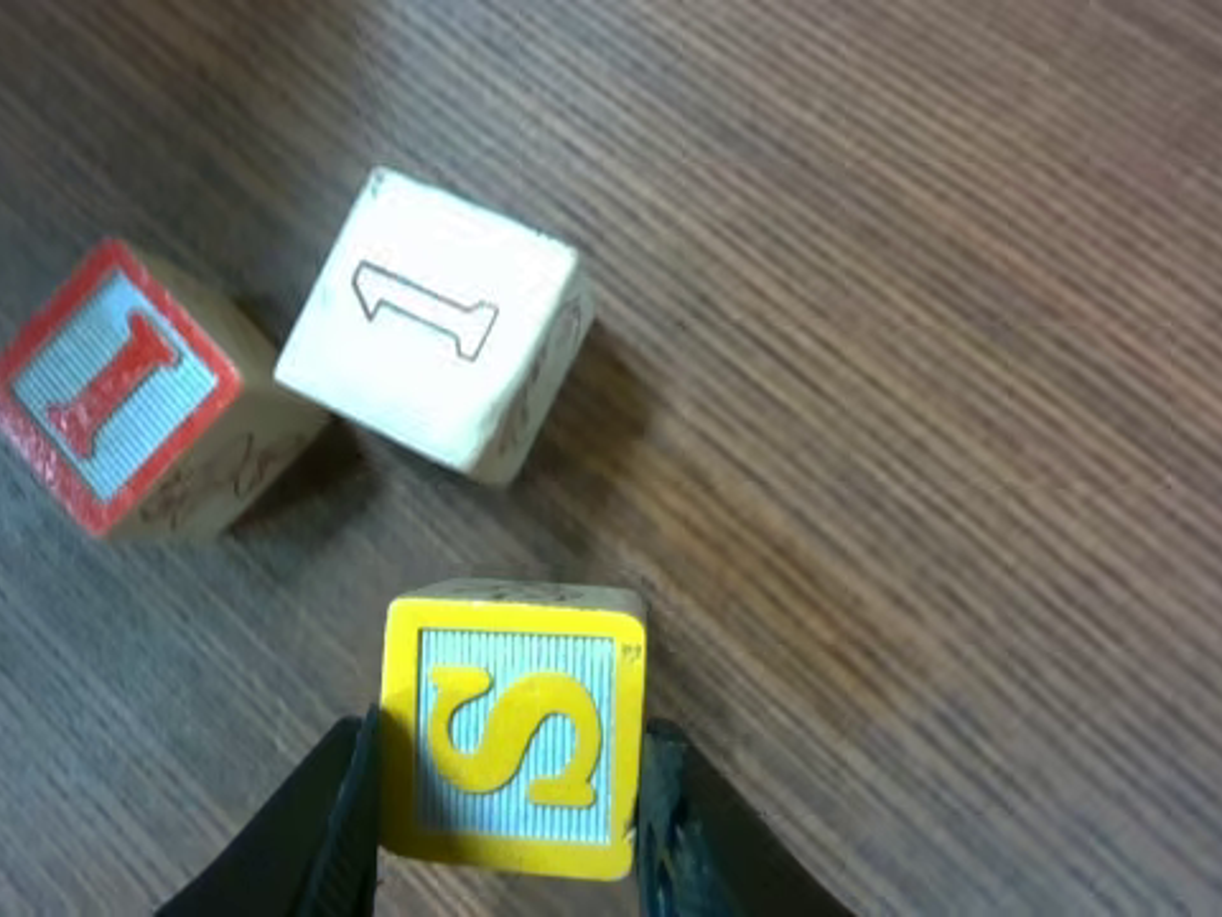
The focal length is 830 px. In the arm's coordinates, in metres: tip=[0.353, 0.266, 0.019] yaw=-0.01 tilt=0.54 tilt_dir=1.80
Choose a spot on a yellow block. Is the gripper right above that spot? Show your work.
Yellow block: pixel (510, 704)
Spot straight below the gripper: (509, 759)
Gap right in the image: about 0.001 m
Gap up in the image: about 0.008 m
Image right, in the arm's axes = (cos(yaw), sin(yaw)) = (cos(-0.01), sin(-0.01)) = (1.000, -0.010)
Image up, in the arm's axes = (-sin(yaw), cos(yaw)) = (0.010, 1.000)
Move = gap right * image right + gap up * image up = 0.001 * (1.000, -0.010) + 0.008 * (0.010, 1.000) = (0.001, 0.008) m
Goal = tip + move = (0.353, 0.266) + (0.001, 0.008) = (0.354, 0.274) m
Distance to move = sqrt(0.001^2 + 0.008^2) = 0.008 m
Lined up (within 0.02 m)? 0.008 < 0.02, so yes
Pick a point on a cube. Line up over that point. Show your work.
Cube: pixel (148, 419)
Spot straight below the gripper: (509, 759)
Gap right in the image: about -0.047 m
Gap up in the image: about 0.041 m
Image right, in the arm's axes = (cos(yaw), sin(yaw)) = (cos(-0.01), sin(-0.01)) = (1.000, -0.010)
Image up, in the arm's axes = (-sin(yaw), cos(yaw)) = (0.010, 1.000)
Move = gap right * image right + gap up * image up = -0.047 * (1.000, -0.010) + 0.041 * (0.010, 1.000) = (-0.047, 0.041) m
Goal = tip + move = (0.353, 0.266) + (-0.047, 0.041) = (0.306, 0.307) m
Distance to move = sqrt((-0.047)^2 + 0.041^2) = 0.062 m
Lined up before moving (within 0.02 m)? 0.062 >= 0.02, so no
